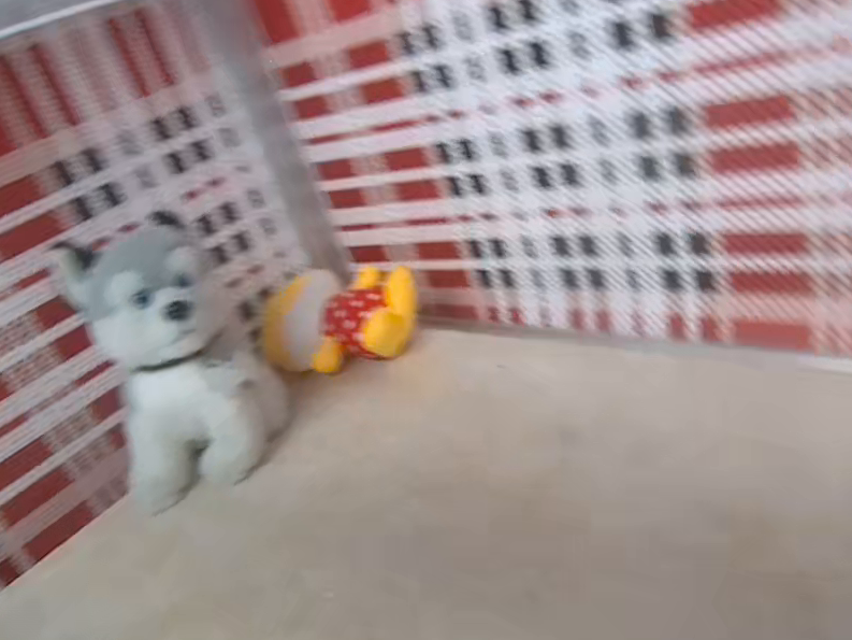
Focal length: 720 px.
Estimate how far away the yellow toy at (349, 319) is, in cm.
80.1
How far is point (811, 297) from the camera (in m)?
0.586
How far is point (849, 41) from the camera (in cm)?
47.5
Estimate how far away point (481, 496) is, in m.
0.540
